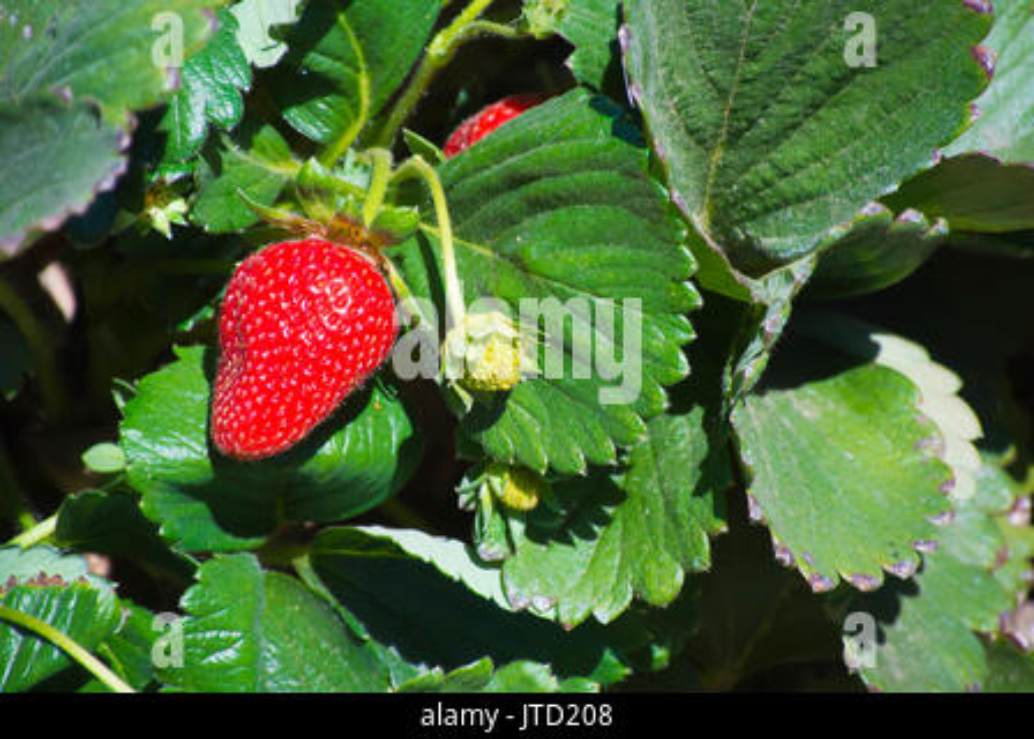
1. Looking at this photo, what's the depth of the plant stem seen at 446,234? In centimetres, please. Answer in a sentence.
I'd estimate 31.0 centimetres.
2. Looking at this photo, what's the depth of the red ripe strawberry seen at 296,342? In centimetres, please. Answer in a sentence.
I'd estimate 30.7 centimetres.
3. Looking at this photo, what's the depth of the green leaf seen at 575,271? In centimetres, please. Answer in a sentence.
I'd estimate 31.9 centimetres.
4. Looking at this photo, what's the depth of the point at 289,493? In centimetres, please. Answer in a sentence.
I'd estimate 33.3 centimetres.
